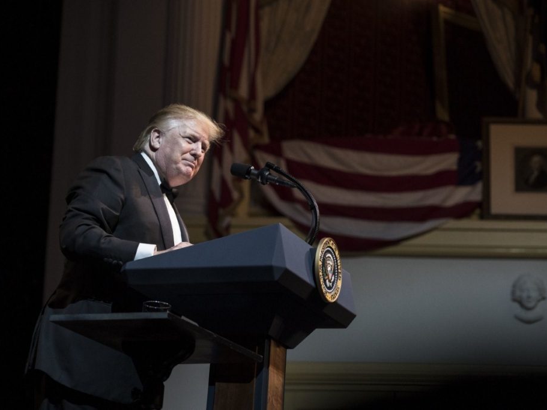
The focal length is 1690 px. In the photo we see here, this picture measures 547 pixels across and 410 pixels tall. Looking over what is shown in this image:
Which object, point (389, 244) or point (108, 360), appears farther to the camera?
point (389, 244)

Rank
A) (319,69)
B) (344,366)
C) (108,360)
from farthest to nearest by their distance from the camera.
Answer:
(319,69)
(344,366)
(108,360)

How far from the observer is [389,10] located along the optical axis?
11924mm

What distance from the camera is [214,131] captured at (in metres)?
5.22

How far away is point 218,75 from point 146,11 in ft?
2.65

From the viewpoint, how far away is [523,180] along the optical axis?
10349mm

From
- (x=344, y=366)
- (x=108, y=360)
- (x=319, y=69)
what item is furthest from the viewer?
(x=319, y=69)

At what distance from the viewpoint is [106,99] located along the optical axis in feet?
37.7

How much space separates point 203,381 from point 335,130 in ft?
7.96

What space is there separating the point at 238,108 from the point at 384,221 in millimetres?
1222

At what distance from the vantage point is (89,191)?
4.45 metres

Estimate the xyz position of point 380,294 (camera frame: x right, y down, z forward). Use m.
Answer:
(0.64, 0.53, 10.10)

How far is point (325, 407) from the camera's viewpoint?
31.8 ft

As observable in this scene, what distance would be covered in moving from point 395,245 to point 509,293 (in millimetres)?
757

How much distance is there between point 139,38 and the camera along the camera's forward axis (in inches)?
451

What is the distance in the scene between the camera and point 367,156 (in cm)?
1055

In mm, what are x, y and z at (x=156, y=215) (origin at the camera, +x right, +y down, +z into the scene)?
(-323, 28, 4670)

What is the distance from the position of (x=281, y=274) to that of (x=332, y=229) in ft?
21.8

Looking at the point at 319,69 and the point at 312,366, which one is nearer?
the point at 312,366

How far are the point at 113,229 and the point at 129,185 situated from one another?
15 cm

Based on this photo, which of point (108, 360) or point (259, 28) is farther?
point (259, 28)

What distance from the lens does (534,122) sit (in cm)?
1045

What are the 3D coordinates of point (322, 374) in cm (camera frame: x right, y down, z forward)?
(28, 98, 978)
